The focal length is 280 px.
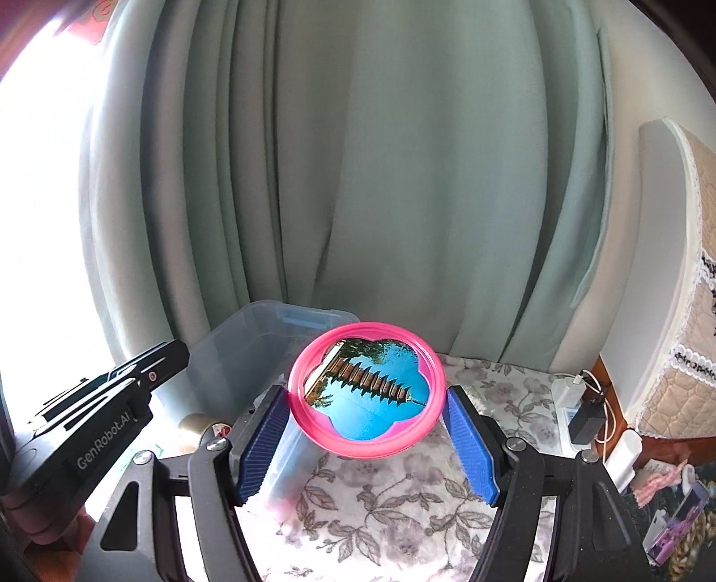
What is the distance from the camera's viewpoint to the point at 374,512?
0.29m

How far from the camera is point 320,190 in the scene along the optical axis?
17.45 inches

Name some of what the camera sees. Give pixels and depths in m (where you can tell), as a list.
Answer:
- round pink-rimmed mirror (367, 394)
- green curtain (403, 179): 0.378 m
- flowered cloth (403, 515): 0.280 m
- clear plastic container (269, 314)

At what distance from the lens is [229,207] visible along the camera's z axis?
1.323ft

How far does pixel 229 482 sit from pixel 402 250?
0.43 m

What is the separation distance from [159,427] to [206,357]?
0.13 meters

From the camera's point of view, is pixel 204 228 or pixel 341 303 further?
pixel 341 303

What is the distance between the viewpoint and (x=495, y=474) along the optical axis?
2.52 inches

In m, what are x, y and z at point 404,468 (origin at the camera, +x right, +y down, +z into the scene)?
(0.060, 0.217, 0.345)

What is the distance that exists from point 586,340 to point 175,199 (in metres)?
0.73

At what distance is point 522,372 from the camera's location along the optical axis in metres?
0.50

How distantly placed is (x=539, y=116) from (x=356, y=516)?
0.59 metres

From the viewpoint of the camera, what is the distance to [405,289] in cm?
48.8

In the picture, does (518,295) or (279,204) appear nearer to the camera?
(518,295)

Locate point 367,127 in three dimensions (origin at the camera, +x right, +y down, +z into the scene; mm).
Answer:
(8, -281, 343)

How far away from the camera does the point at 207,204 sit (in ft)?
1.12

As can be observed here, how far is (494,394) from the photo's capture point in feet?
1.50
